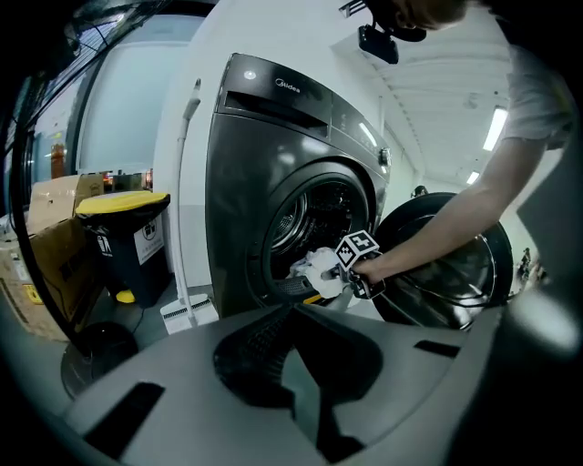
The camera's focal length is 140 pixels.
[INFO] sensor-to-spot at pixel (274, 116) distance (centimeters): 18
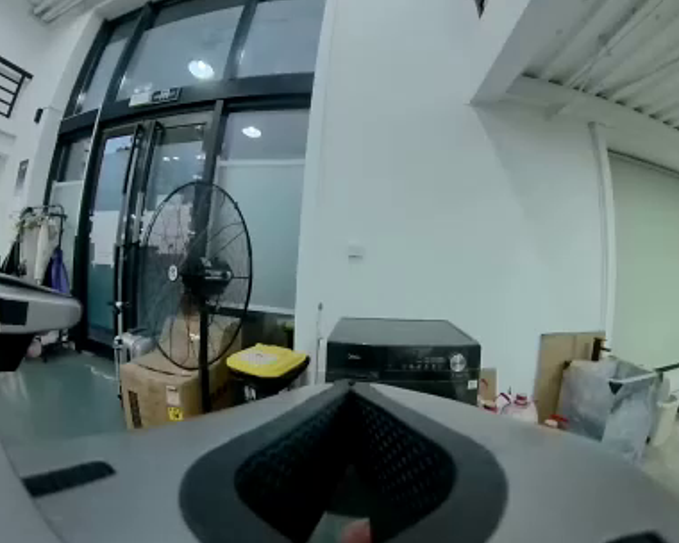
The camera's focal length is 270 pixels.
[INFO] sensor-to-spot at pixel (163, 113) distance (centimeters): 226
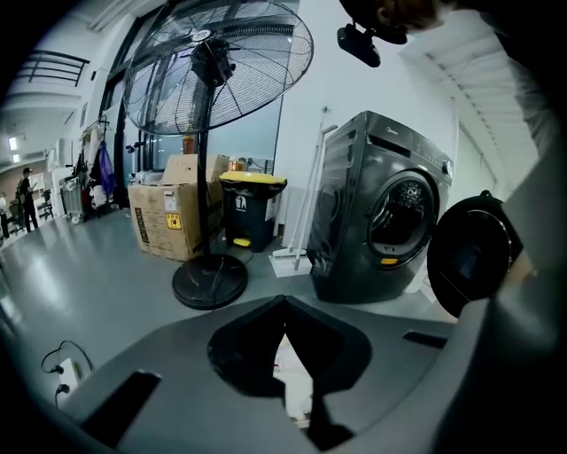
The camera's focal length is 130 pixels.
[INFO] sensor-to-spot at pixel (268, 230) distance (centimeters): 104
